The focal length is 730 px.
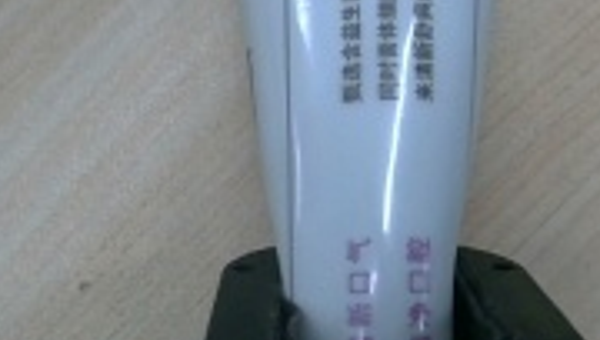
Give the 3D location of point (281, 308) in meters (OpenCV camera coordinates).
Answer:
(-0.002, 0.016, 0.082)

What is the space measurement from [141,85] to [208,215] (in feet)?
0.075

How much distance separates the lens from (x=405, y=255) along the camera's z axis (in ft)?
0.270

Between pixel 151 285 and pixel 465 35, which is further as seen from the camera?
pixel 151 285

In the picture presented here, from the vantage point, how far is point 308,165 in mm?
84

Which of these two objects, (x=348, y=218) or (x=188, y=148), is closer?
(x=348, y=218)

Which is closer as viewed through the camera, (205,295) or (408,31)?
(408,31)

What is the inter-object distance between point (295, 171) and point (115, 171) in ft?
0.136

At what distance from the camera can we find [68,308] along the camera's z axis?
113 mm

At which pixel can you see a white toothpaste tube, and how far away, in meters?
(378, 108), 0.083 meters

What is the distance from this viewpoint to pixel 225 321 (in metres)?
0.078

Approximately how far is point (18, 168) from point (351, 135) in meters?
0.060

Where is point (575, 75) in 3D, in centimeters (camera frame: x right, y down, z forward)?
(4.3, -1.5, 11.5)

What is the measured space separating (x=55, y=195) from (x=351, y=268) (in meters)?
0.055

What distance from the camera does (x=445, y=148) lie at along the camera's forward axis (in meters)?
0.083

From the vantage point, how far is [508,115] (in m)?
0.114

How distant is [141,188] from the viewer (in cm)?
11.4

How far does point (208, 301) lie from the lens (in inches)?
4.43
